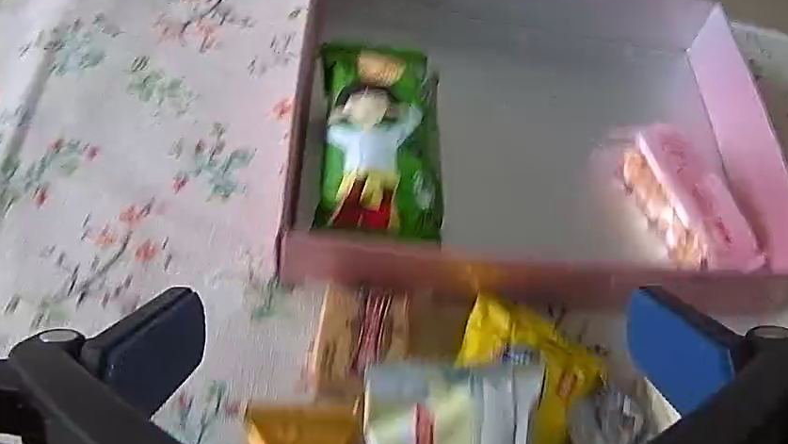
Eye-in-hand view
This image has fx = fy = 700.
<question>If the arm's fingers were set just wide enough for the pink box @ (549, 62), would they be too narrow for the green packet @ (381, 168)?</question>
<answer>no</answer>
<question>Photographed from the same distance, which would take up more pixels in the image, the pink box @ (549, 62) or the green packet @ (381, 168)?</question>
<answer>the pink box</answer>
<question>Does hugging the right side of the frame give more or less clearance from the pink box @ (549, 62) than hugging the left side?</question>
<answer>less</answer>
